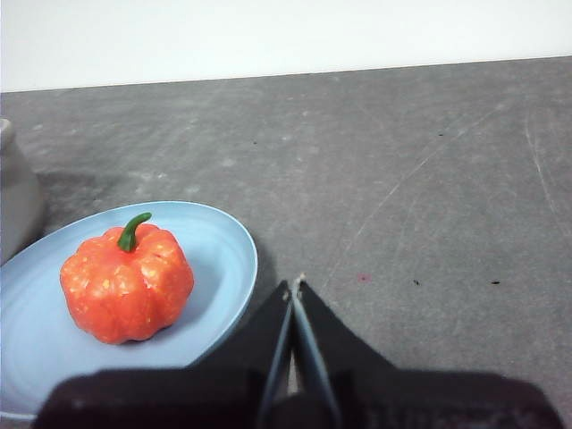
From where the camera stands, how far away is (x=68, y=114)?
67.0 cm

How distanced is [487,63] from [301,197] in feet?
1.57

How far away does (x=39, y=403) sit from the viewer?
23.5cm

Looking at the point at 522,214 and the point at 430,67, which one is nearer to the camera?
the point at 522,214

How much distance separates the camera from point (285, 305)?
108 mm

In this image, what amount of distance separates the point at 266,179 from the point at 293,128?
0.434 feet

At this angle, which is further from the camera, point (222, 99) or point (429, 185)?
point (222, 99)

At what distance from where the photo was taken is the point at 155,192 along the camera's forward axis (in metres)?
0.43

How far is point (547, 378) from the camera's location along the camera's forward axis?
0.22 meters

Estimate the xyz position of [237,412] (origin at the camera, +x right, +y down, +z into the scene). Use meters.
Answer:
(-0.007, 0.026, 0.053)

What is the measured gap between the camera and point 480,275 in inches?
11.36

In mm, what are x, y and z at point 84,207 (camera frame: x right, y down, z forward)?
(-216, -6, 419)

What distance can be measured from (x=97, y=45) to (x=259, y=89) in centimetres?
33.0

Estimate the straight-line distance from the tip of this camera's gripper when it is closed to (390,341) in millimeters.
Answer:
144

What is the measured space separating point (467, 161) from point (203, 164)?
29.2cm

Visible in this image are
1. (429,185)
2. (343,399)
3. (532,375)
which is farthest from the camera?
(429,185)

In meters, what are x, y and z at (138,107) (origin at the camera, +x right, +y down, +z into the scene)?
(-0.254, -0.174, 0.666)

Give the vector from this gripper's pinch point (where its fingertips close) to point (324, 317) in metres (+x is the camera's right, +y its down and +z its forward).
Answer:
(0.008, 0.000, -0.033)

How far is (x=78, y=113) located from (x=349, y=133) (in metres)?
0.46

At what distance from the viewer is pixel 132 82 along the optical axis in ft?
2.59

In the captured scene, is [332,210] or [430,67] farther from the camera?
[430,67]

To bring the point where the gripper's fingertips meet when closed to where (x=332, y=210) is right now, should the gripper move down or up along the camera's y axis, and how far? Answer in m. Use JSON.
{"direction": "up", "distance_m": 0.029}

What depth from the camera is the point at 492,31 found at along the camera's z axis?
0.67 m

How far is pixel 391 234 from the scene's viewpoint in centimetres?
33.5

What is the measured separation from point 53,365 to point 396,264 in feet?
0.80

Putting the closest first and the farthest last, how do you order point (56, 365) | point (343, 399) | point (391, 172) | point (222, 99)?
1. point (343, 399)
2. point (56, 365)
3. point (391, 172)
4. point (222, 99)

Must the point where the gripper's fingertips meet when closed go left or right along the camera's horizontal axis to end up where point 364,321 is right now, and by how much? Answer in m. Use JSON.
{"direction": "right", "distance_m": 0.047}
